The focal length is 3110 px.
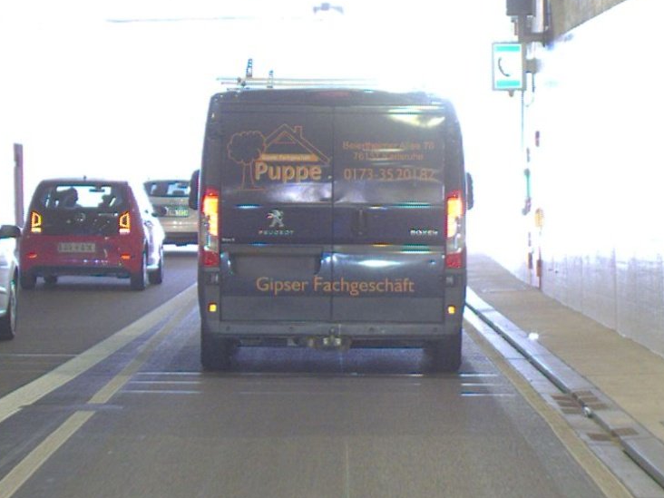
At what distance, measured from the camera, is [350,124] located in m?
22.7

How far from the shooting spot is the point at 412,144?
2273 cm

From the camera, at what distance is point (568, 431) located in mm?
18709

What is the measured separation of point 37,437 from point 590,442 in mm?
3205

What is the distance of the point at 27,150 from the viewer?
5422 cm

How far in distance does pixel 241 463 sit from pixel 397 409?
3.66 metres

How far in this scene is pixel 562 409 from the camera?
20144 mm

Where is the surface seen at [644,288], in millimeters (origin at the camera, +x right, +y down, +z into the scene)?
(2918, 371, 29074)

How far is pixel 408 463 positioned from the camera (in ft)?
54.7

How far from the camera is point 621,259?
31.2m

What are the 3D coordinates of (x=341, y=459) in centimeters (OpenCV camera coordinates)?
(5, 113, 1680)

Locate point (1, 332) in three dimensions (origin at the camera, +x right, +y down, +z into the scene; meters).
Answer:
(-2.69, 0.67, 25.23)

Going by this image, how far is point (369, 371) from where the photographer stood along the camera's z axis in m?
23.9

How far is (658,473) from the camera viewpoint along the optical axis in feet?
54.0
